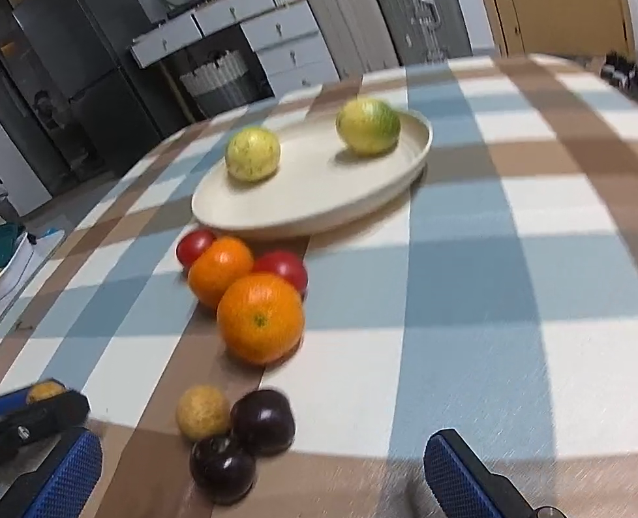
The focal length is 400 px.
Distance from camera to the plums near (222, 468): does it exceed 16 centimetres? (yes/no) no
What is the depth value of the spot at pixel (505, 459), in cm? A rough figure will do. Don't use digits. twelve centimetres
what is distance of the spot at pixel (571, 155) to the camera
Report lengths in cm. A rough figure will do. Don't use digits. twenty-six centimetres
